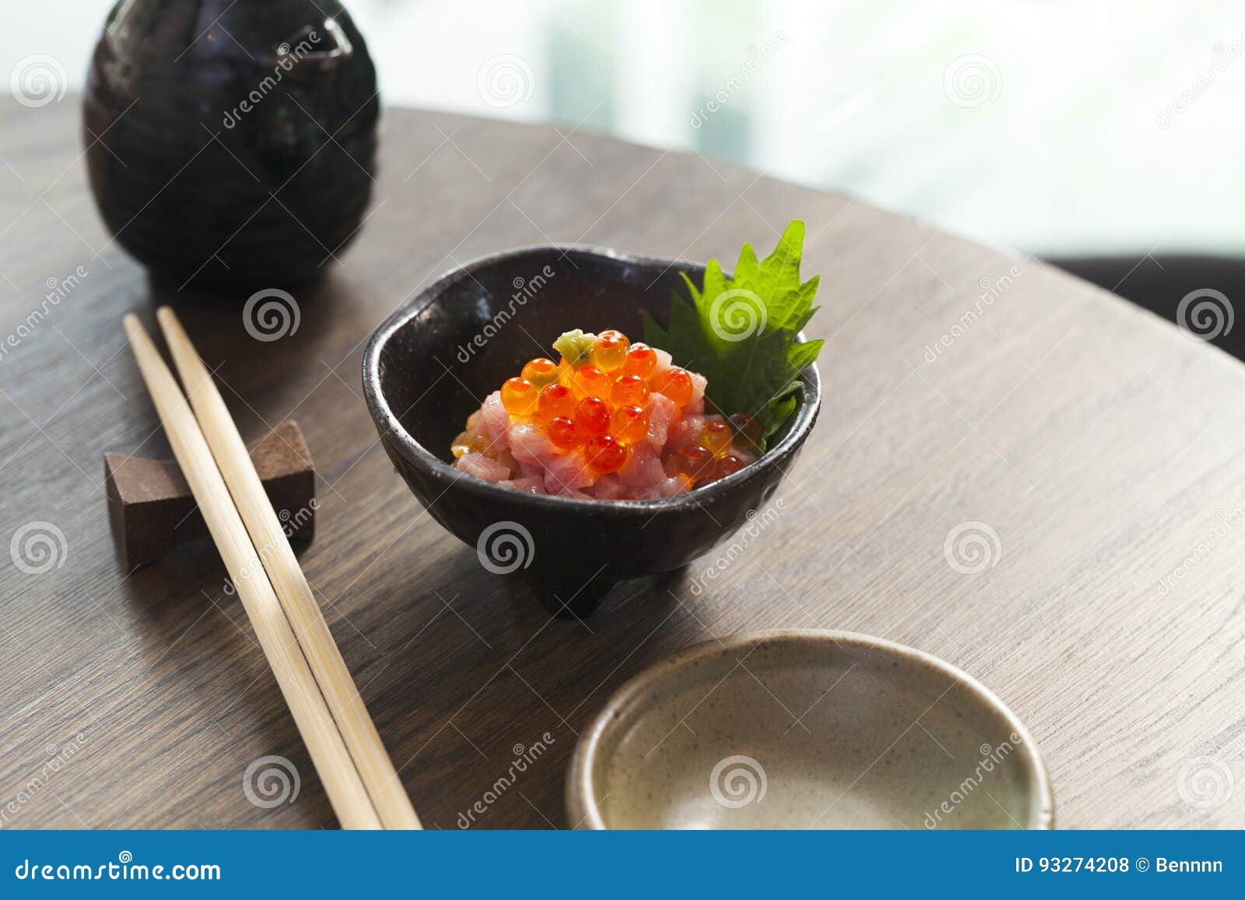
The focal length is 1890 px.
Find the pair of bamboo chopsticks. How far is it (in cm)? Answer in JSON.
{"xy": [271, 586], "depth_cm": 37.4}
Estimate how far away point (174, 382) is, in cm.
42.8
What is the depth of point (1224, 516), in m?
0.413
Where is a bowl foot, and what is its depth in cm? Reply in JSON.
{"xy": [572, 595], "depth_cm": 37.6}
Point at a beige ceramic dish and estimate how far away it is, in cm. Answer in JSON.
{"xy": [806, 744], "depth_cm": 35.0}
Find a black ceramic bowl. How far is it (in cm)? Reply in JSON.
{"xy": [491, 351], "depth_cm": 42.0}
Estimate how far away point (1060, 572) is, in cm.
39.7
